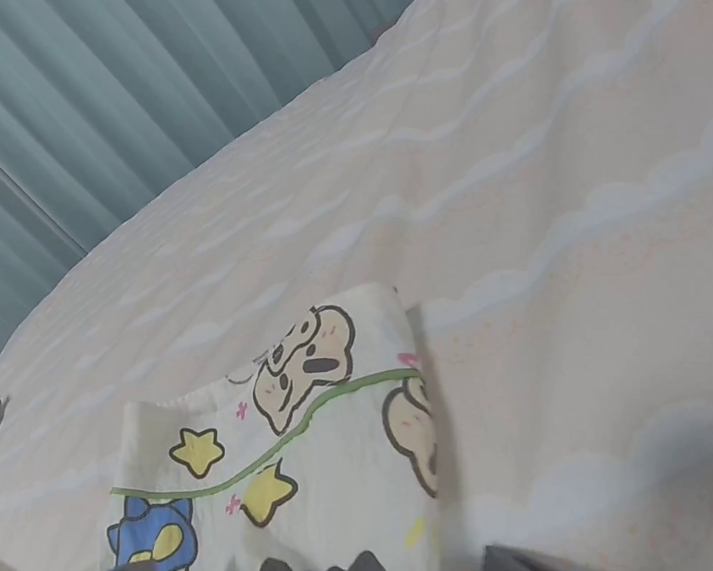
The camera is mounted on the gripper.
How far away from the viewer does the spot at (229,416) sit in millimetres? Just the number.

135

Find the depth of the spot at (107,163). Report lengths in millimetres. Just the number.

1184

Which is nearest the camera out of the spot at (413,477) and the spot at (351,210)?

spot at (413,477)

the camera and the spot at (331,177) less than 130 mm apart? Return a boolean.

false

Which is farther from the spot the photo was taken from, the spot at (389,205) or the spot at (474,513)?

spot at (389,205)

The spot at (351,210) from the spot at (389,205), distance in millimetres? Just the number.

28

